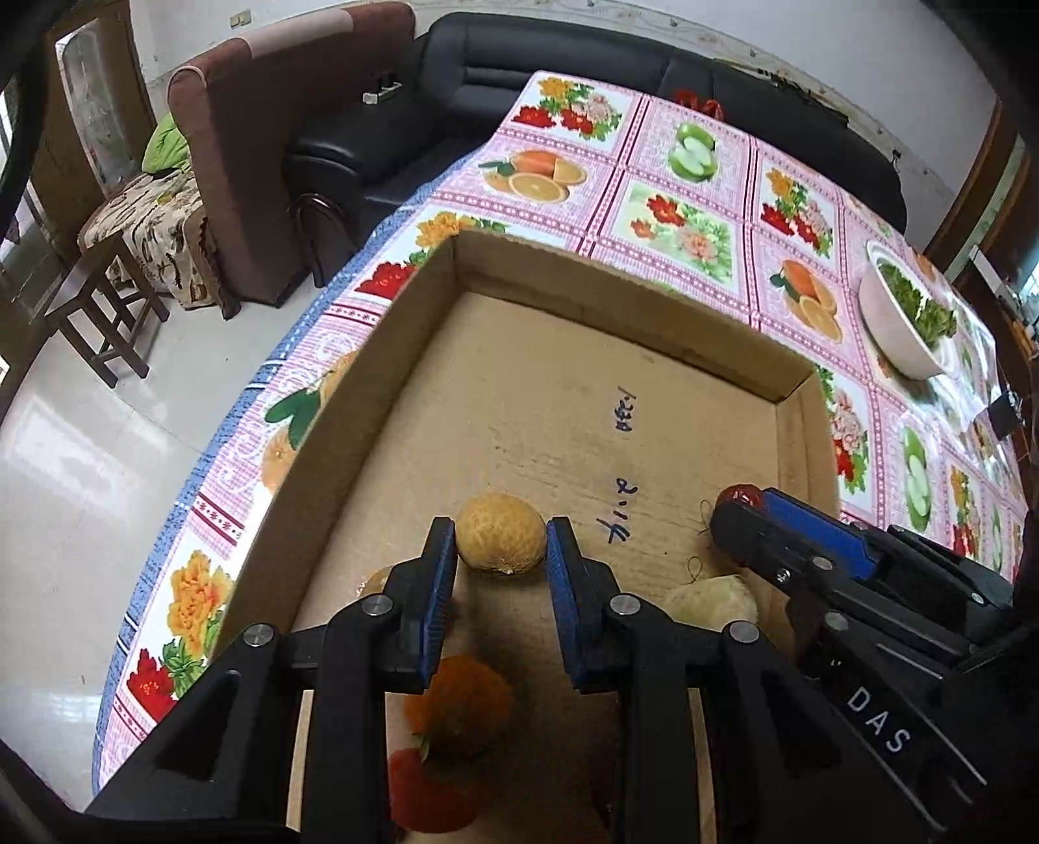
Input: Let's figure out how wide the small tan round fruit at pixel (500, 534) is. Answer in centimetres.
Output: 2.7 centimetres
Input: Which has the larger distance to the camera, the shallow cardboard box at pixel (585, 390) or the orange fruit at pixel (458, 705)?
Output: the shallow cardboard box
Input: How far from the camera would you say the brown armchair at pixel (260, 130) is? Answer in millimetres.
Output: 713 millimetres
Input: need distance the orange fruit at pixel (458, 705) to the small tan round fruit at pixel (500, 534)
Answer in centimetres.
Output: 5.3 centimetres
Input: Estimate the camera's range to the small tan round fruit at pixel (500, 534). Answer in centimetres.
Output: 11.1 centimetres
